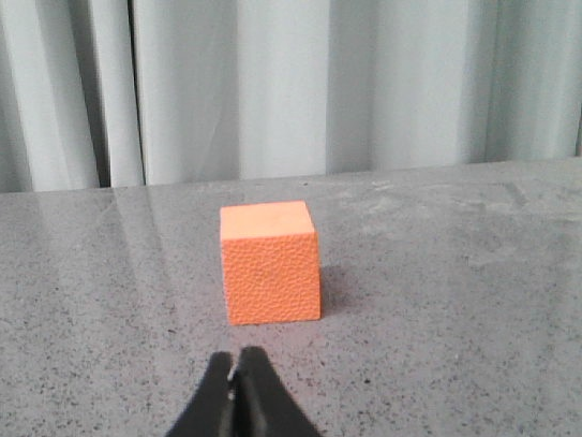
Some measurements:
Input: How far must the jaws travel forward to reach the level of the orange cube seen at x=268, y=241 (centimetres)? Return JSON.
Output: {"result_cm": 20}
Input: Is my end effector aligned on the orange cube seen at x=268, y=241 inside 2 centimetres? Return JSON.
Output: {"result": false}
